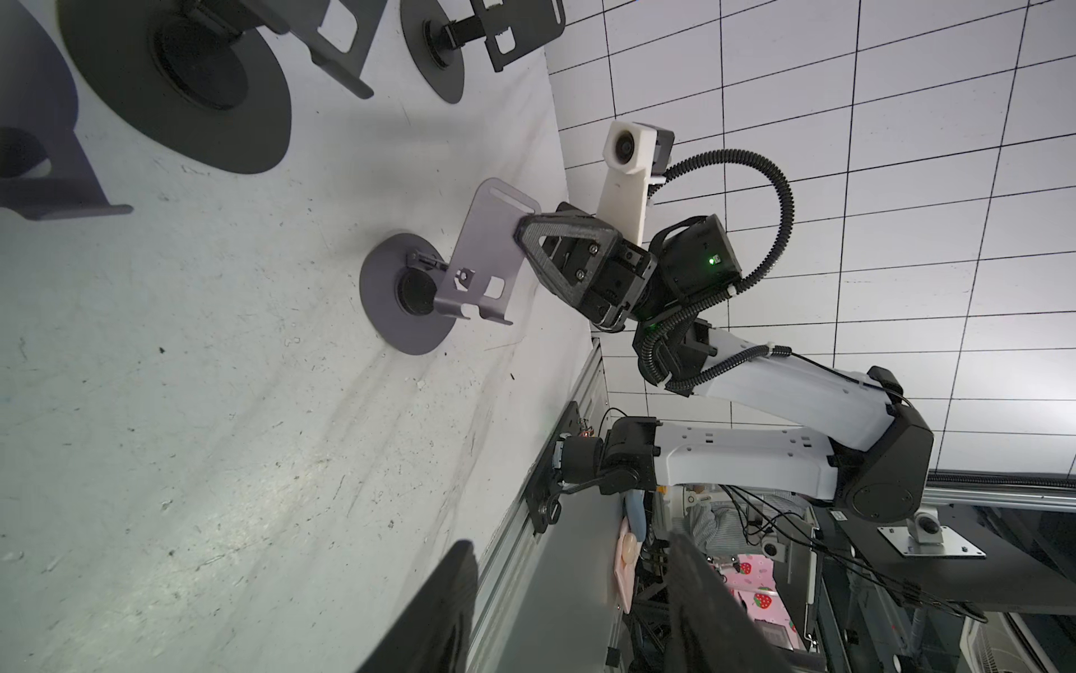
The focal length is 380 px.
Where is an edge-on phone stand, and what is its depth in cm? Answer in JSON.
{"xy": [416, 290], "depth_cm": 30.0}
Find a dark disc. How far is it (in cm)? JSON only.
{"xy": [114, 36], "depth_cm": 15.1}
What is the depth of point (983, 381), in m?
0.60
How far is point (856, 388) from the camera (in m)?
0.35
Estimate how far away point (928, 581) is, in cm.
58.9
